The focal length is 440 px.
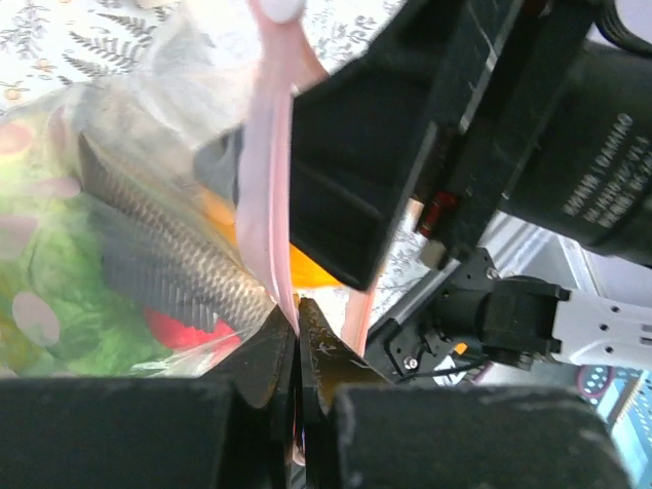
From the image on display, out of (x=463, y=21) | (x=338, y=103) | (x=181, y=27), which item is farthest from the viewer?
(x=181, y=27)

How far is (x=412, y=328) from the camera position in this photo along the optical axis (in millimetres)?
507

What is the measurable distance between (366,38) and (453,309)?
1.050 feet

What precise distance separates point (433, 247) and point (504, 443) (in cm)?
11.0

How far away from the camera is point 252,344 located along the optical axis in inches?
3.87

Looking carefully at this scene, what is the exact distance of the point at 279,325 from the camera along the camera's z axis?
4.42 inches

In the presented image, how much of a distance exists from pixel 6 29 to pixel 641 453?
3.470ft

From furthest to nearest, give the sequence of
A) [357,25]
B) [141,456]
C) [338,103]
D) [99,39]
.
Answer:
[357,25] > [99,39] > [338,103] > [141,456]

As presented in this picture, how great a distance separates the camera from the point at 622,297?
70.1cm

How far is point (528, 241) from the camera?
2.108ft

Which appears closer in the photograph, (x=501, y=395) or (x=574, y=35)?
(x=501, y=395)

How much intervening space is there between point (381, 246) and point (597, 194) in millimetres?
62

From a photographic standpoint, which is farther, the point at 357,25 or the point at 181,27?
the point at 357,25

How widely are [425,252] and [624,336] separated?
12.86 inches

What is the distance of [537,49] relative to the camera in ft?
0.36

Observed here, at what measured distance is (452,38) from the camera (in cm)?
9.8

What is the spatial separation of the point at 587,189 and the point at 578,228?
0.01m

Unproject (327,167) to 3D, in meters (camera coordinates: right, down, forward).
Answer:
(0.000, -0.023, 0.134)

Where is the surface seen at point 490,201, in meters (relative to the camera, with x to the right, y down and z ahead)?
(0.046, -0.012, 0.128)

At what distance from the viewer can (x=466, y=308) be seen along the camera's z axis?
49.3 centimetres

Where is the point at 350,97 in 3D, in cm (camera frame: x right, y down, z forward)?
(0.7, -4.1, 12.3)

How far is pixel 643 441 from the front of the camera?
78.0cm

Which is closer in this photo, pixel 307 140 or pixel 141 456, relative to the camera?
pixel 141 456
